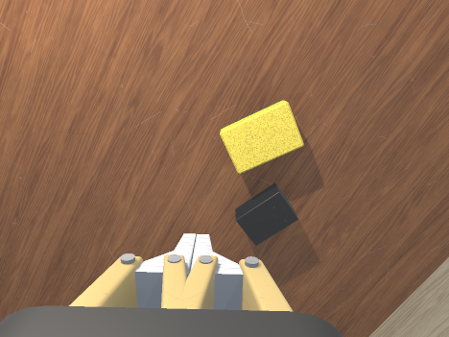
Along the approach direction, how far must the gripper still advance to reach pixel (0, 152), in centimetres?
Approximately 31.9 centimetres.
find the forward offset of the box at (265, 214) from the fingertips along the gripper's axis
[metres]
The box at (265, 214) is 0.274 metres ahead.
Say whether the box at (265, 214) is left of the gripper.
No.
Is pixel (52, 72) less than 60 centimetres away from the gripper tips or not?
Yes.
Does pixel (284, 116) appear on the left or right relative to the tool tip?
The answer is right.
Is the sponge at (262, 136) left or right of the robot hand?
It's right for the sponge at (262, 136).
